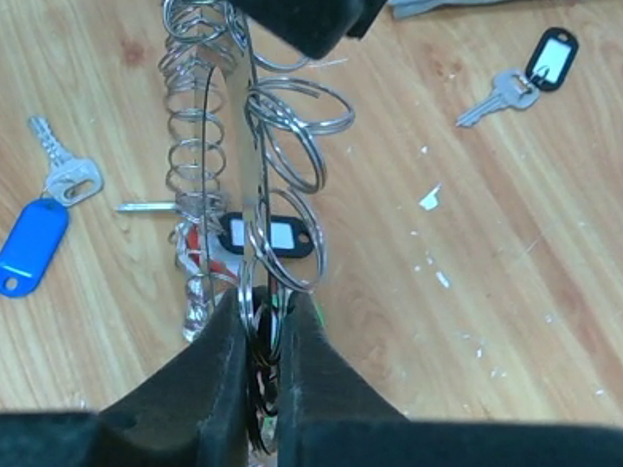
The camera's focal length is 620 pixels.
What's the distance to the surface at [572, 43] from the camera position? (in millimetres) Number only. 359
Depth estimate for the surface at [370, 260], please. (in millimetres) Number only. 300
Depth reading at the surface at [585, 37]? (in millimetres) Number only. 366
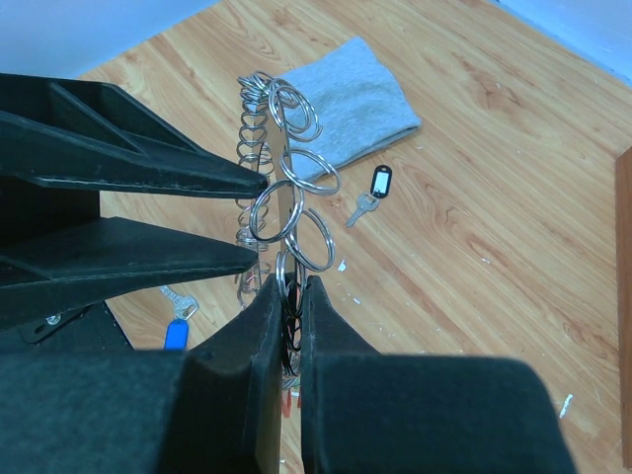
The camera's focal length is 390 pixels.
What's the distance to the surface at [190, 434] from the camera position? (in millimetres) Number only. 37
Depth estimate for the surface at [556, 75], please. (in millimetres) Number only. 539
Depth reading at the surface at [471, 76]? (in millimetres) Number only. 543
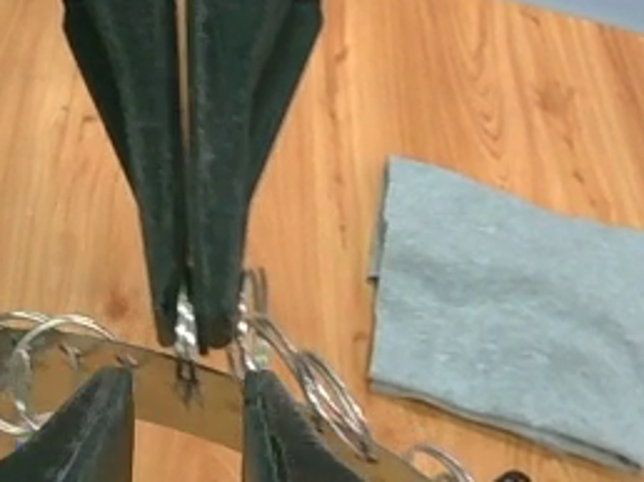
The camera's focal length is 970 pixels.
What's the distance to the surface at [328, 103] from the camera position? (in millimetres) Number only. 664
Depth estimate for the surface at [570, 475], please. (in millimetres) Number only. 567
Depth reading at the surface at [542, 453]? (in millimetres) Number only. 568
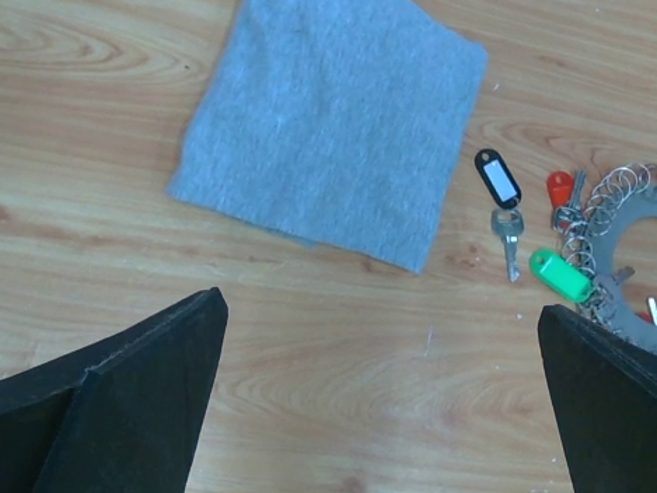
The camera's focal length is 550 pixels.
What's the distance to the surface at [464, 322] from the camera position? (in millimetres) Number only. 374
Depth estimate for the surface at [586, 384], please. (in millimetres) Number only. 109
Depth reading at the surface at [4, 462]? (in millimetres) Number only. 69
